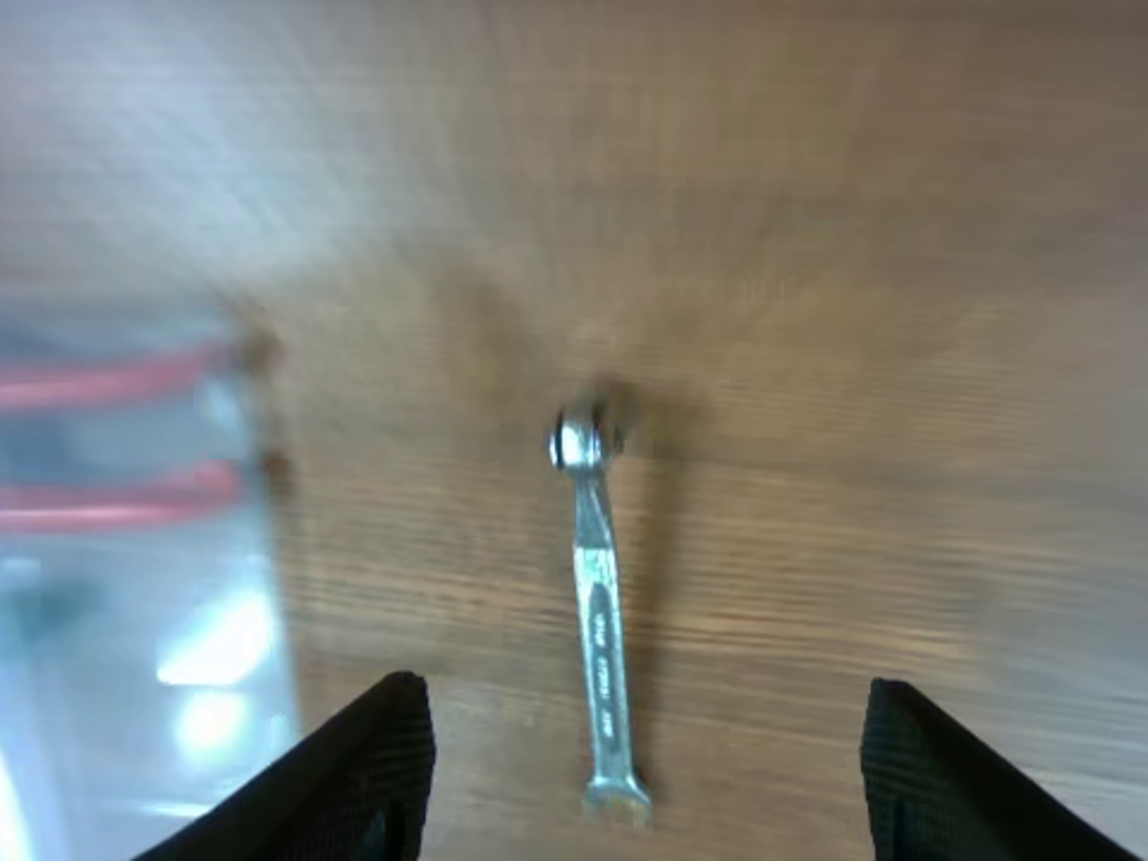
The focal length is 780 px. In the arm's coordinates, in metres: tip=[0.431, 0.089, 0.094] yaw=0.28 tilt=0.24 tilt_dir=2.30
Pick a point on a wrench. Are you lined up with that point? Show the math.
Wrench: pixel (587, 441)
Where the gripper would land: (692, 473)
Error right in the image ≈ -0.026 m
Error up in the image ≈ 0.011 m
Image right, in the arm's axes = (cos(yaw), sin(yaw)) = (cos(0.28), sin(0.28)) = (0.961, 0.276)
Image up, in the arm's axes = (-sin(yaw), cos(yaw)) = (-0.276, 0.961)
Move = error right · image right + error up · image up = -0.026 · (0.961, 0.276) + 0.011 · (-0.276, 0.961) = (-0.028, 0.003) m
Goal = tip + move = (0.431, 0.089) + (-0.028, 0.003) = (0.403, 0.092) m
Distance to move = √((-0.028)² + 0.003²) = 0.028 m
Lined up (within 0.02 m)? 0.028 ≥ 0.02, so no
